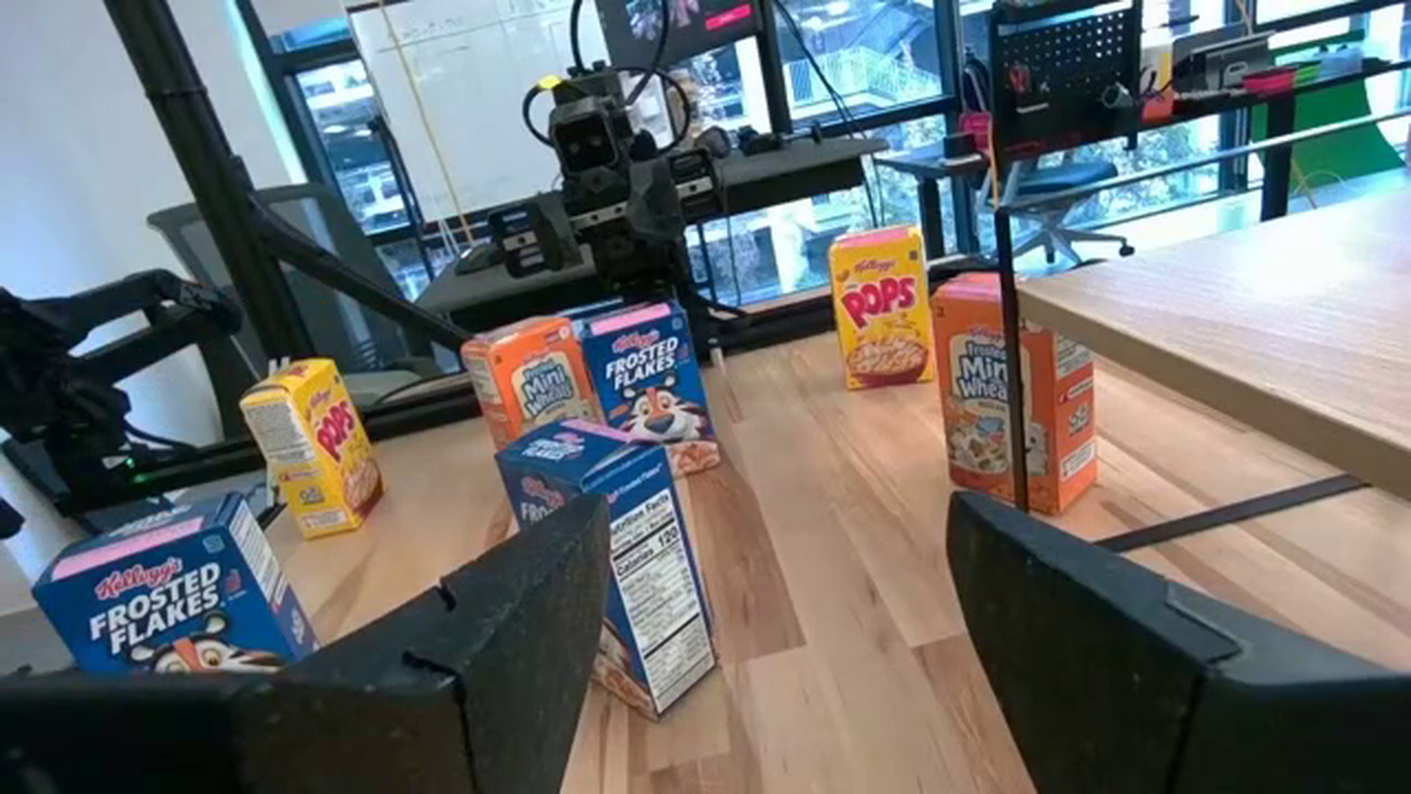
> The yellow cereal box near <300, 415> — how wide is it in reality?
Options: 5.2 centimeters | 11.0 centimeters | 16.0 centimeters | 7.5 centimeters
7.5 centimeters
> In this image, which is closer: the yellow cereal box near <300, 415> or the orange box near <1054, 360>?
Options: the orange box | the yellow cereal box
the orange box
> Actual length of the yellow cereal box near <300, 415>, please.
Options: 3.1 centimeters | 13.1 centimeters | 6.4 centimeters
13.1 centimeters
